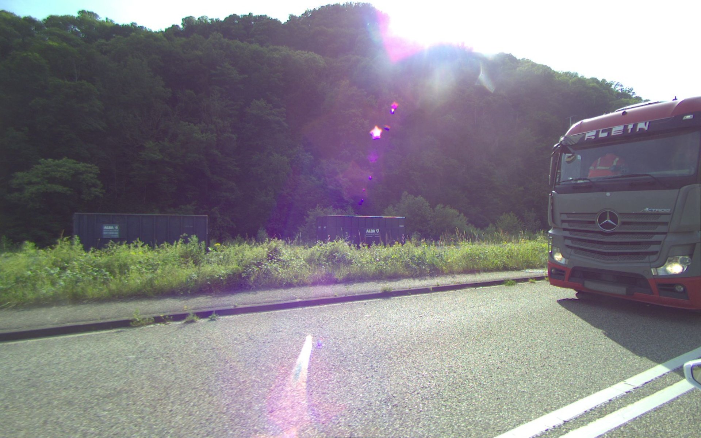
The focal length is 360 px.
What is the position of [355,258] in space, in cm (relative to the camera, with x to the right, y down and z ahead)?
(6, 90, 922)

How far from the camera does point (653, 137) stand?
673 centimetres

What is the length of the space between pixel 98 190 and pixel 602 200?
80696 mm

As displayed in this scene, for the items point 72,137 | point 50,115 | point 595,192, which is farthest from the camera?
point 72,137

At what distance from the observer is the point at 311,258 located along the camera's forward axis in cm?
903

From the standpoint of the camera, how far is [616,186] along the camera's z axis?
6.94 meters

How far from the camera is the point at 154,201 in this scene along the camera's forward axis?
68974 mm

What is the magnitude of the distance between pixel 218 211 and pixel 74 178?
81.8ft

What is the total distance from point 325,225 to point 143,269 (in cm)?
2017

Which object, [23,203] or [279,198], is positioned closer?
[23,203]

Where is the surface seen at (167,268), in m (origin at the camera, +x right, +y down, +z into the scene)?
(-3.57, 0.87, 6.93)

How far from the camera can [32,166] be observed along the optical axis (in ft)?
179

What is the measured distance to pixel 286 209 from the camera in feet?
249

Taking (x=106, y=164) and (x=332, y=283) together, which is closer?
(x=332, y=283)

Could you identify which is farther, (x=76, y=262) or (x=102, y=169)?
(x=102, y=169)

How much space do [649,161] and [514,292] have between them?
15.0 feet

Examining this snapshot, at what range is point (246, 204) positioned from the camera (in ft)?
260

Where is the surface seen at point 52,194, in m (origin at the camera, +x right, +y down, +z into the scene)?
(-48.18, -4.11, 57.48)

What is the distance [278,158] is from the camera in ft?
259

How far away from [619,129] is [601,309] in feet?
11.6

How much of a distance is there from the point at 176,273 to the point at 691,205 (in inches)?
356

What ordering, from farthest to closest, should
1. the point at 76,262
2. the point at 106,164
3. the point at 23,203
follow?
1. the point at 106,164
2. the point at 23,203
3. the point at 76,262

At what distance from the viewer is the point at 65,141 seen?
64729mm
